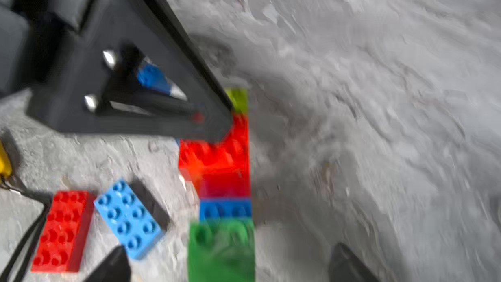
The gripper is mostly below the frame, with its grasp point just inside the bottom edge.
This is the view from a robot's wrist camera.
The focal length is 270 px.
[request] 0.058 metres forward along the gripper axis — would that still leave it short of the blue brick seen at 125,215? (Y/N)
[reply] Y
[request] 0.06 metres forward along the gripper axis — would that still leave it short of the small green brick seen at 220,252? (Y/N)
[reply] N
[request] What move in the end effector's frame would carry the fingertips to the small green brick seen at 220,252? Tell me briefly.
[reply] Shift 0.006 metres left, 0.027 metres down and 0.025 metres forward.
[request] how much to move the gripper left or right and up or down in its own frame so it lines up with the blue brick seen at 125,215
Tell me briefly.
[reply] You'd move 0.096 metres left and 0.102 metres down.
